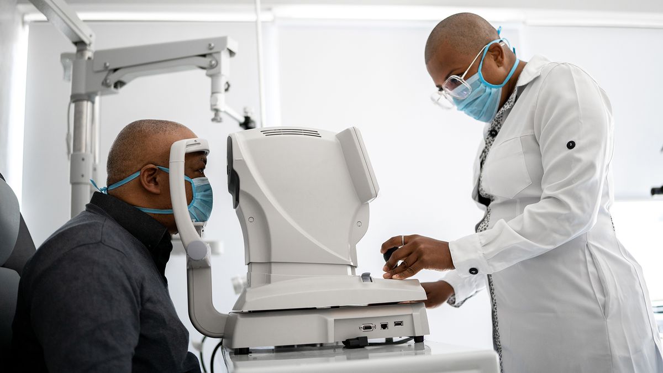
[request] What's the length of the vector from the doctor's eyeglasses seen at <457, 85> to pixel <563, 206>?
[A] 0.34 meters
[B] 0.73 meters
[C] 0.08 meters
[D] 0.16 meters
[reply] [A] 0.34 meters
[request] How far is it from pixel <196, 201> over to pixel <579, 313>?
[A] 2.72 meters
[B] 0.67 meters
[C] 1.70 meters
[D] 1.06 meters
[reply] [B] 0.67 meters
[request] Of pixel <196, 201> and the doctor's eyeglasses seen at <457, 85>, which sits deeper in the scene?
[A] pixel <196, 201>
[B] the doctor's eyeglasses seen at <457, 85>
[reply] [B] the doctor's eyeglasses seen at <457, 85>
[request] Let me know the depth of pixel <563, 206>.
[A] 0.12 meters
[B] 0.55 meters
[C] 1.20 meters
[D] 0.26 meters
[reply] [C] 1.20 meters
[request] please estimate depth for pixel <365, 316>
[A] 1.06 meters
[B] 0.58 meters
[C] 1.97 meters
[reply] [A] 1.06 meters
